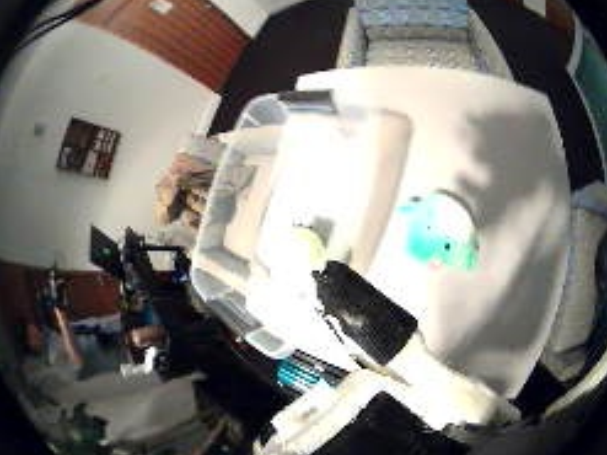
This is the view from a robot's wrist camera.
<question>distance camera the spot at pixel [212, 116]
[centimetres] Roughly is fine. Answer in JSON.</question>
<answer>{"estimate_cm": 224}</answer>
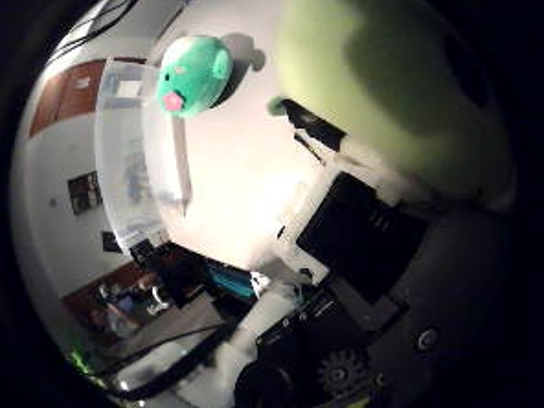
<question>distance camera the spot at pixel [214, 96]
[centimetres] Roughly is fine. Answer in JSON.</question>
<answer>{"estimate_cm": 14}</answer>
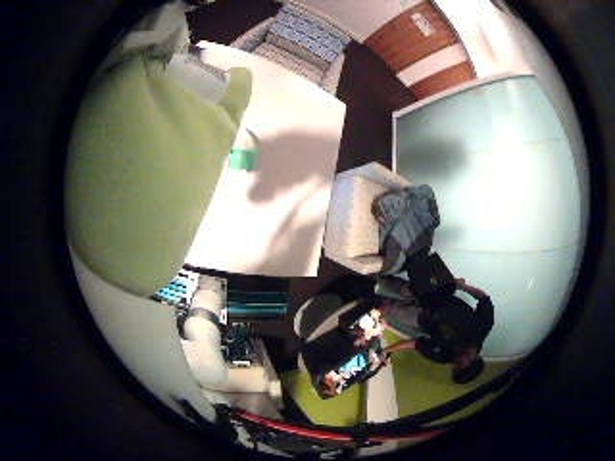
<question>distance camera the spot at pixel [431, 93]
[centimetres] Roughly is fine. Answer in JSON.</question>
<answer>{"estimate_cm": 311}</answer>
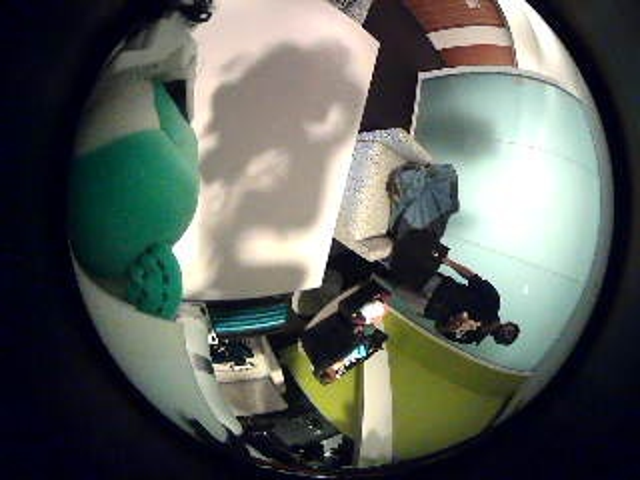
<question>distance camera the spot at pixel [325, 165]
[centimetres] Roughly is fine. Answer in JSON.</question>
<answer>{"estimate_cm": 33}</answer>
